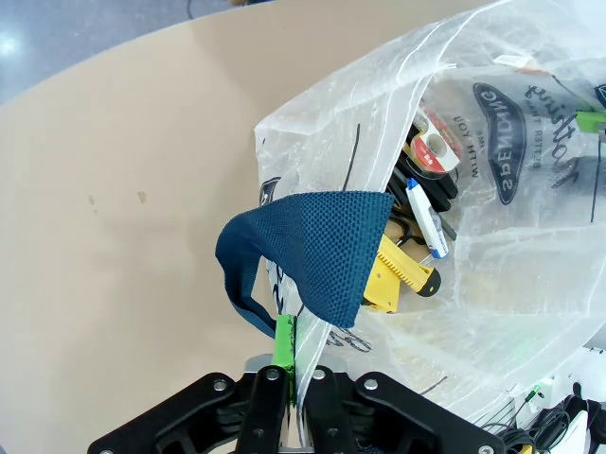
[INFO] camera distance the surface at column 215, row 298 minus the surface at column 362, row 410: 27 centimeters
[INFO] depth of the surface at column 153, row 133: 34 centimeters
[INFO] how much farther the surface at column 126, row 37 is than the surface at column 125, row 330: 72 centimeters
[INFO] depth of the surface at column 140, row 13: 106 centimeters
